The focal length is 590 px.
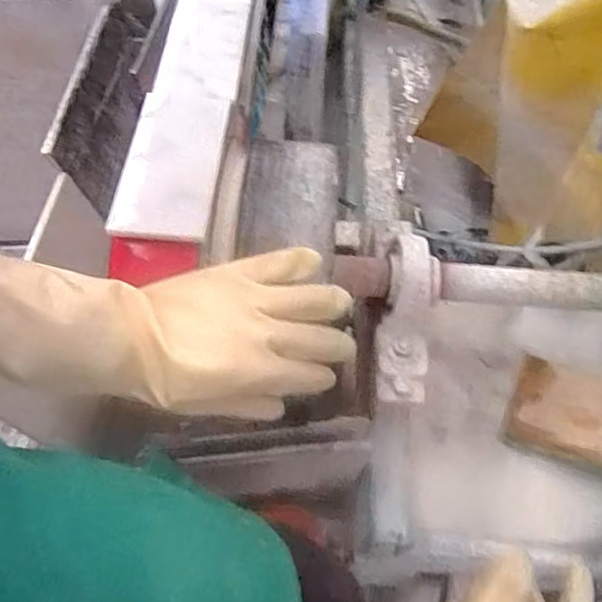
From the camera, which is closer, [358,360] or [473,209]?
[358,360]

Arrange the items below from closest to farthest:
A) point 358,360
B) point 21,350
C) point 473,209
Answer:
point 21,350
point 358,360
point 473,209

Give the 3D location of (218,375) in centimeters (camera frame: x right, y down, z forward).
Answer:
(-6.0, 5.4, 44.2)

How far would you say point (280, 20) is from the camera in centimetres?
85.8

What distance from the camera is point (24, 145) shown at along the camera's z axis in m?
1.033

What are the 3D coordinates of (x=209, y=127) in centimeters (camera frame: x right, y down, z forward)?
(-7.9, -15.1, 50.2)

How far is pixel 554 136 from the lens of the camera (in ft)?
2.558

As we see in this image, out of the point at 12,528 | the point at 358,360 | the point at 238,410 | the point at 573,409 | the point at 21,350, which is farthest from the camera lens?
the point at 573,409

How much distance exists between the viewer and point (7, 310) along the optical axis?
382 millimetres

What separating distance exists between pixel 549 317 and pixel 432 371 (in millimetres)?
194

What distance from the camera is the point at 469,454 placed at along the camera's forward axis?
2.453ft

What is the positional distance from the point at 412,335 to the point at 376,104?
0.475 m

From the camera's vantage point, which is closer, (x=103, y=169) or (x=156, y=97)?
(x=156, y=97)

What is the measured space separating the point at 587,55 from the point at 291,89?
1.484ft

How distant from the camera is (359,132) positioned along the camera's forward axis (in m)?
0.903

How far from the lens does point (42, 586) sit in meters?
0.339

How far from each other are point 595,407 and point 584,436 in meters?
0.041

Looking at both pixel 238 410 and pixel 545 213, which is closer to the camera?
pixel 238 410

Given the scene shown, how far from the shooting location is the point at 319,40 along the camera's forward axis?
2.852ft

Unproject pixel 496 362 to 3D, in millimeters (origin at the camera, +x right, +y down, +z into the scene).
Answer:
(267, 82, 805)

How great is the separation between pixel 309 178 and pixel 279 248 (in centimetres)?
7.2

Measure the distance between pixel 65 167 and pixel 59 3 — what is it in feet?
0.985

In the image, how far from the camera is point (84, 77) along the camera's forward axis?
80.3 cm
